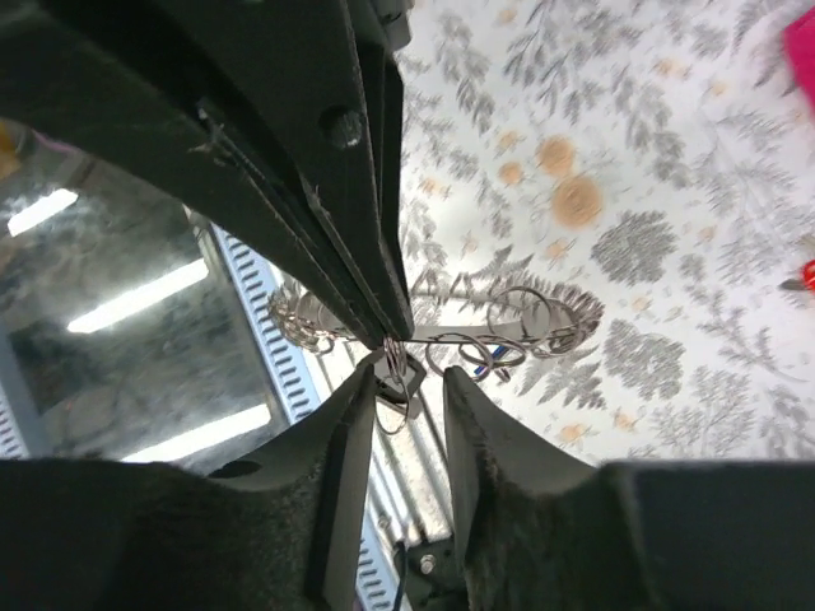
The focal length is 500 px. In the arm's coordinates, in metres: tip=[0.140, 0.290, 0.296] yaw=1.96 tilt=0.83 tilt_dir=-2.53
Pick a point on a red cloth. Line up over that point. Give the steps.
Red cloth: at (796, 35)
Going straight down, the gripper lands at: (492, 311)
Error right in the picture ≈ 0.205 m
Error up in the picture ≈ 0.192 m
Picture right, in the arm's axes = (cos(yaw), sin(yaw)) = (cos(1.96), sin(1.96)) = (-0.379, 0.925)
Picture up, in the arm's axes = (-sin(yaw), cos(yaw)) = (-0.925, -0.379)
Move = error right × picture right + error up × picture up = 0.205 × (-0.379, 0.925) + 0.192 × (-0.925, -0.379) = (-0.255, 0.117) m
Goal = tip + move = (0.140, 0.290) + (-0.255, 0.117) = (-0.115, 0.407) m
Distance to move = √((-0.255)² + 0.117²) = 0.281 m
Lined up to begin with (within 0.02 m)? 0.281 ≥ 0.02, so no
